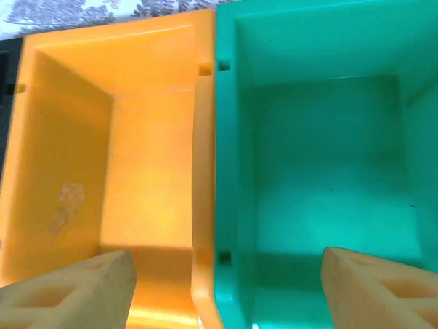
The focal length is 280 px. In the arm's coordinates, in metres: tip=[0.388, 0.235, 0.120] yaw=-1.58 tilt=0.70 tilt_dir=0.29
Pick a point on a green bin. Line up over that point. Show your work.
Green bin: at (331, 162)
Where the gripper would land: (245, 251)
Gap right in the image ≈ 0.049 m
Gap up in the image ≈ 0.049 m
Image right, in the arm's axes = (cos(yaw), sin(yaw)) = (cos(-1.58), sin(-1.58)) = (-0.009, -1.000)
Image up, in the arm's axes = (-sin(yaw), cos(yaw)) = (1.000, -0.009)
Move = gap right * image right + gap up * image up = 0.049 * (-0.009, -1.000) + 0.049 * (1.000, -0.009) = (0.049, -0.049) m
Target = tip + move = (0.388, 0.235) + (0.049, -0.049) = (0.437, 0.186) m
Length of the move = sqrt(0.049^2 + (-0.049)^2) = 0.069 m
Already lined up (within 0.02 m)? 0.069 >= 0.02, so no
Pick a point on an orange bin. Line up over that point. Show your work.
Orange bin: at (135, 176)
Where the gripper would land: (245, 251)
Gap right in the image ≈ -0.095 m
Gap up in the image ≈ 0.047 m
Image right, in the arm's axes = (cos(yaw), sin(yaw)) = (cos(-1.58), sin(-1.58)) = (-0.009, -1.000)
Image up, in the arm's axes = (-sin(yaw), cos(yaw)) = (1.000, -0.009)
Move = gap right * image right + gap up * image up = -0.095 * (-0.009, -1.000) + 0.047 * (1.000, -0.009) = (0.048, 0.095) m
Target = tip + move = (0.388, 0.235) + (0.048, 0.095) = (0.436, 0.330) m
Length of the move = sqrt(0.048^2 + 0.095^2) = 0.106 m
Already lined up (within 0.02 m)? 0.106 >= 0.02, so no
